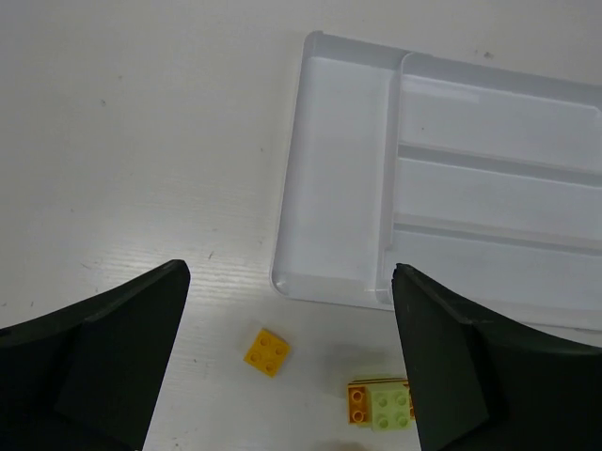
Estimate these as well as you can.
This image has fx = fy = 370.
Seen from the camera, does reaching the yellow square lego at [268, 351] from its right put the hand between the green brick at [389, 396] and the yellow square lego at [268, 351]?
yes
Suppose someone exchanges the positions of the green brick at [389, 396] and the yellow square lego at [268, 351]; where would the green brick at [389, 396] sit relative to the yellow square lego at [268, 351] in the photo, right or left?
left
